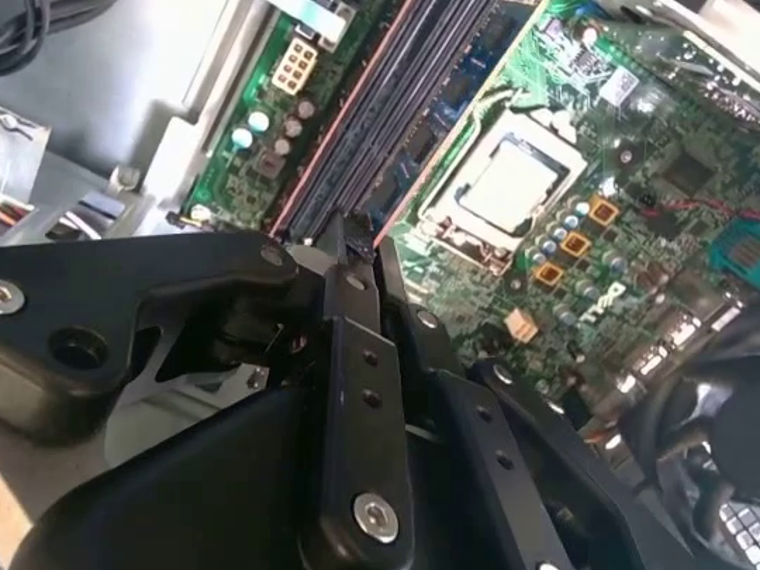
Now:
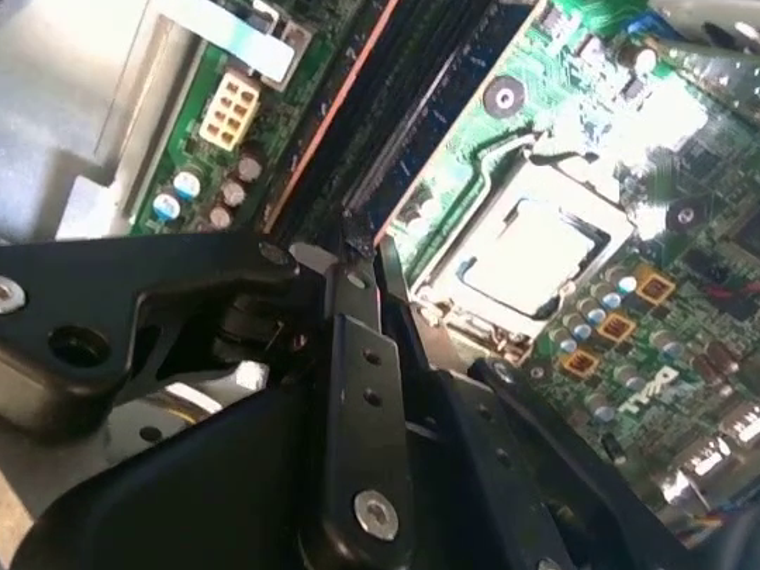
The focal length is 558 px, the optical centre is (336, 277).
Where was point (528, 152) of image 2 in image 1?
[508, 104]
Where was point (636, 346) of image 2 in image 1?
[592, 264]
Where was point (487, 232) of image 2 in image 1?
[477, 165]
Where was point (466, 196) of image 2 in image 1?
[462, 137]
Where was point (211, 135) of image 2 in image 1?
[280, 83]
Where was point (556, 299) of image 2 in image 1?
[529, 220]
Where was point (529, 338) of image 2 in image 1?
[509, 252]
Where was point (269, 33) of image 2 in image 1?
[327, 9]
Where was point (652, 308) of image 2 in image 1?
[603, 232]
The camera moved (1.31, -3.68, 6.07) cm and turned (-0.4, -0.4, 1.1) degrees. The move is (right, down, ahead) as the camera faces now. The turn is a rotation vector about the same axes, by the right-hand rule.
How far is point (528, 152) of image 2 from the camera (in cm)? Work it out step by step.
Same point in image 1: (508, 104)
Lens distortion: small
Corrected for the turn = (508, 104) rotated by (0.4, 0.4, -1.1) degrees = (509, 96)
Parallax in y = 96 - 152 = -56 px
Pixels from centre = 96 - 277 = -181 px
Depth = (focal length × move down - pixels from centre × move ahead) / parallax = (558 × (-3.68) - (-181) × 6.07) / (-56) = (-2053.44 - (-1098.67)) / (-56) = -954.77 / (-56) = 17.0 cm
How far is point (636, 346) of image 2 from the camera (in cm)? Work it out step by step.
Same point in image 1: (592, 264)
Lens distortion: small
Corrected for the turn = (592, 264) rotated by (0.4, 0.4, -1.1) degrees = (596, 255)
Parallax in y = 255 - 346 = -91 px
Pixels from centre = 255 - 277 = -22 px
Depth = (focal length × move down - pixels from centre × move ahead) / parallax = (558 × (-3.68) - (-22) × 6.07) / (-91) = (-2053.44 - (-133.54)) / (-91) = -1919.9 / (-91) = 21.1 cm
